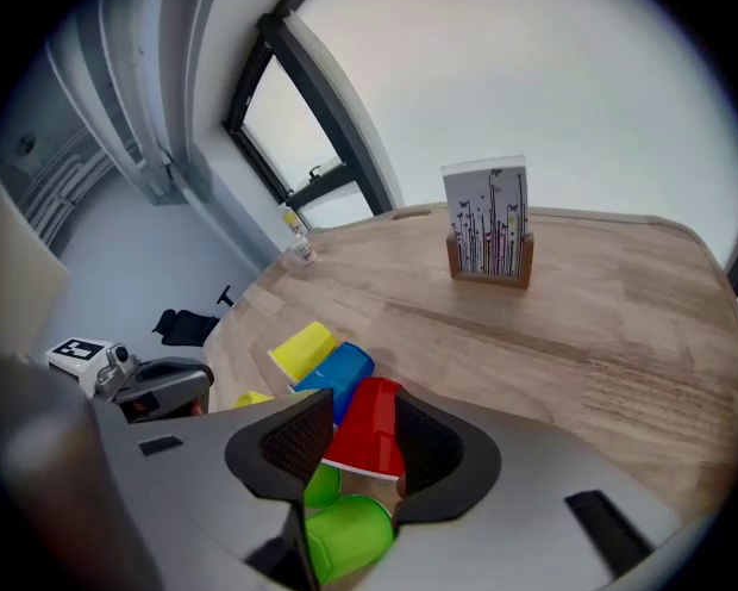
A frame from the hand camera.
[INFO] the blue cup at x=333, y=374 distance from the yellow cup at x=304, y=349: 7.3 centimetres
[INFO] the surface at x=310, y=304 distance from the red cup at x=366, y=431: 30.5 centimetres
[INFO] the surface at x=306, y=141 distance from the surface at x=268, y=318: 101.1 centimetres
[INFO] the surface at x=454, y=404 distance from the surface at x=308, y=222: 157.8 centimetres
[INFO] the surface at x=314, y=279 distance from the surface at x=455, y=272: 33.8 centimetres
[INFO] the surface at x=308, y=222 range from camera: 140.1 centimetres
[INFO] nearer of the blue cup at x=333, y=374 and the red cup at x=366, y=431: the red cup
